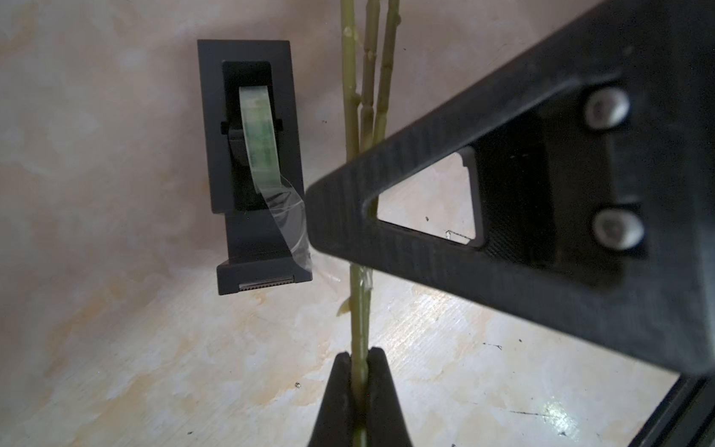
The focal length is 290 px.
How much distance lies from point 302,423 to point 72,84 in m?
0.24

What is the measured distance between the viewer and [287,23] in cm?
19.0

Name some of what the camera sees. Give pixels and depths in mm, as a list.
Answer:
- tape (255, 149): 124 mm

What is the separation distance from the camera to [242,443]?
186 millimetres

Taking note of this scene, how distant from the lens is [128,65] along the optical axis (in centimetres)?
16.9

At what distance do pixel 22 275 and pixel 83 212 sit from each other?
0.144ft

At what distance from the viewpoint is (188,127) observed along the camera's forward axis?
0.18 metres

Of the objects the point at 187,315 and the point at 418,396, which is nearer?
the point at 187,315

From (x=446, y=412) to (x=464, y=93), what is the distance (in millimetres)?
225

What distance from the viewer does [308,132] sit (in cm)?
19.4

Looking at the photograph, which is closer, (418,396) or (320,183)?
(320,183)

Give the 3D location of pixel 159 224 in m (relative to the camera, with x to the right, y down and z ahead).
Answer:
(-0.122, 0.000, 0.174)

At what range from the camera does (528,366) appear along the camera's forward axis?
233 millimetres

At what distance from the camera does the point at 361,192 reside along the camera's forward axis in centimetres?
6.4

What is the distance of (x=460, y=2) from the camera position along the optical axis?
219 mm

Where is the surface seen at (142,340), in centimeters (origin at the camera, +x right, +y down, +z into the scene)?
(-12.9, 6.5, 17.3)

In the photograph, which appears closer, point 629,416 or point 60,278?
point 60,278

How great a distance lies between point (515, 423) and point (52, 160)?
0.36 m
